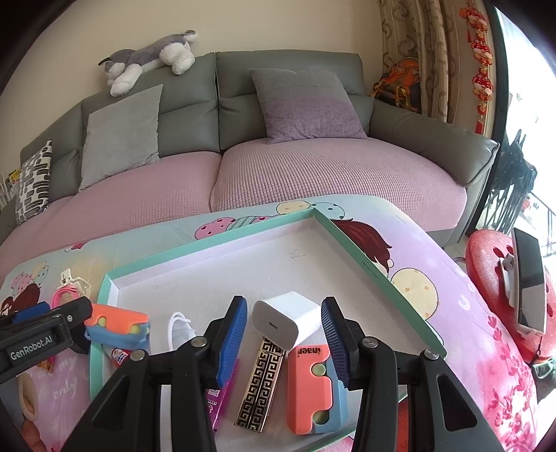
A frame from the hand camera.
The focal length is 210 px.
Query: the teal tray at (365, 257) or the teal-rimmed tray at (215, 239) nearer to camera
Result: The teal tray.
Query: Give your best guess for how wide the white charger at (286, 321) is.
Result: Approx. 4 centimetres.
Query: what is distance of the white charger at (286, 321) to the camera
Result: Approx. 14 centimetres.
